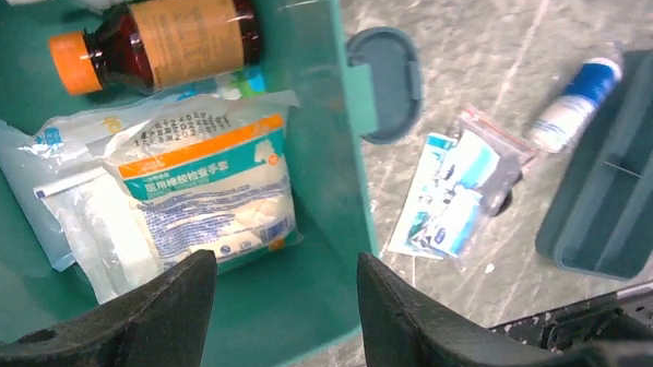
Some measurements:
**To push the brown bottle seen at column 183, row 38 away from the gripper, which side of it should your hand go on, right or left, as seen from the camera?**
right

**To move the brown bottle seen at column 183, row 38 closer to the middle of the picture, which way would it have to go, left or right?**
right

